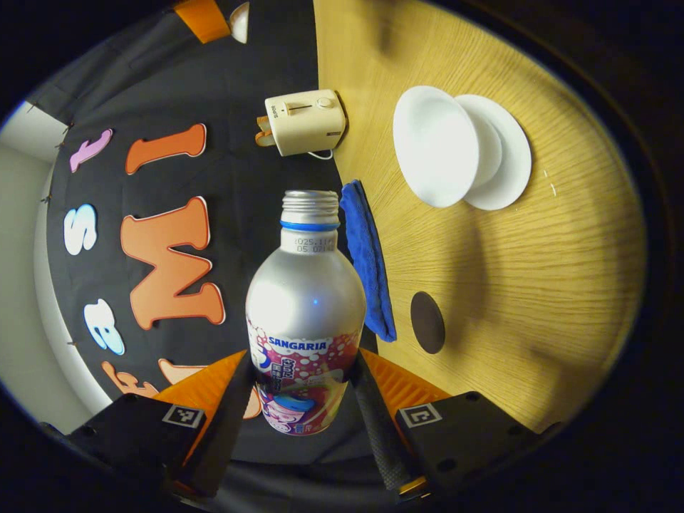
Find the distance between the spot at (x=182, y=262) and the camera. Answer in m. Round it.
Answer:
0.47 m.
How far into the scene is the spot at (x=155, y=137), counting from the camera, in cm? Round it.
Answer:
43 cm.
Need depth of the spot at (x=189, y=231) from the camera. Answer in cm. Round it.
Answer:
48 cm.
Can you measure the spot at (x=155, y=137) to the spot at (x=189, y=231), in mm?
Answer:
394 mm.
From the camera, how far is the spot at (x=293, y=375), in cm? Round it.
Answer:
10 cm.
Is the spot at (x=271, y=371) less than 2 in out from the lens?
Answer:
No.
